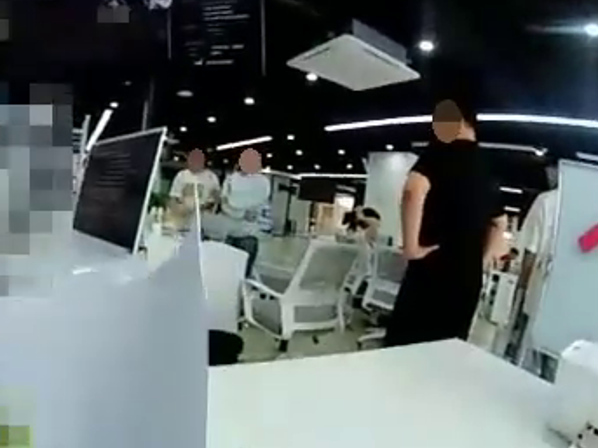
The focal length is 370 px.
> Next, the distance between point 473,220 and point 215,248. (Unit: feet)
Approx. 4.6 feet.
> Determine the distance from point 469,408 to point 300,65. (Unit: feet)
Approx. 10.8 feet.
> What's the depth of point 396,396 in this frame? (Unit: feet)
Approx. 1.9 feet.
